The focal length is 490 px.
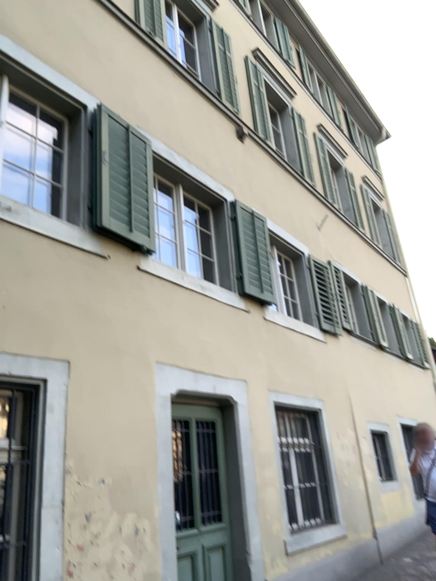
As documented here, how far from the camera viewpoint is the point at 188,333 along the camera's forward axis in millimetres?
4609

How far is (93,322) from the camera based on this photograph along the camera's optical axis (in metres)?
3.68

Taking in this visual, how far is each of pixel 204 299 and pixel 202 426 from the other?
1246 mm

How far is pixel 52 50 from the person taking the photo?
4.28 metres

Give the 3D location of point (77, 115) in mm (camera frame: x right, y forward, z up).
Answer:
(-1299, 4484, 1589)

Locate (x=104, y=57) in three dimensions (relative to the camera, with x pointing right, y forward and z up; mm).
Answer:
(-1092, 4668, 2218)

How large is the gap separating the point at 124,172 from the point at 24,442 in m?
2.41

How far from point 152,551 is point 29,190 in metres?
2.85

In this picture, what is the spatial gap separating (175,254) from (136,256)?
630 millimetres

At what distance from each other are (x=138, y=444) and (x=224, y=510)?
1439mm

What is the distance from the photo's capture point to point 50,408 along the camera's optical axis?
3174 mm

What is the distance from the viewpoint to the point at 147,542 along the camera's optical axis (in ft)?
11.5

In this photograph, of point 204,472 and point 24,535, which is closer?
point 24,535

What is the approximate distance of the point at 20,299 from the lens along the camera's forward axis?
3.22 m

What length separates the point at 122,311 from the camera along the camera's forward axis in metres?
3.97

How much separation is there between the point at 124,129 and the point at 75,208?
1.02m

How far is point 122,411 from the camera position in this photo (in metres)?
3.66

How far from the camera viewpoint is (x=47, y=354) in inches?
129

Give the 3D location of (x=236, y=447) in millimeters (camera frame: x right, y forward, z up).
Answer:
(170, 4809, -1556)
